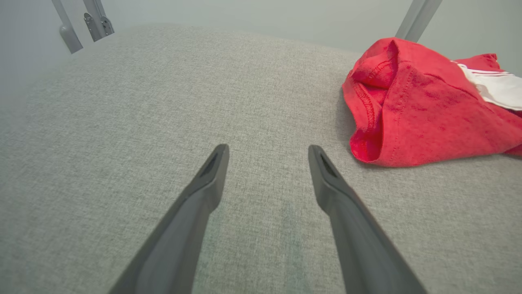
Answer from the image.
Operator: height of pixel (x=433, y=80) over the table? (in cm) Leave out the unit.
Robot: 5.4
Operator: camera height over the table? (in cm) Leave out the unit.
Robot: 13.3
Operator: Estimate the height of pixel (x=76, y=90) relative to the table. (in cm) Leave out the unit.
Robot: 0.0
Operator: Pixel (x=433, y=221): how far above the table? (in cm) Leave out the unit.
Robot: 0.0
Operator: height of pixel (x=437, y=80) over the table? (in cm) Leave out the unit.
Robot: 5.4
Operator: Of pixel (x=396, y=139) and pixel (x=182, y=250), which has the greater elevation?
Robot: pixel (x=182, y=250)
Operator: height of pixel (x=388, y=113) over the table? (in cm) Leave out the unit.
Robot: 3.5
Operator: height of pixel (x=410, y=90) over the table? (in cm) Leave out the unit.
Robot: 4.6
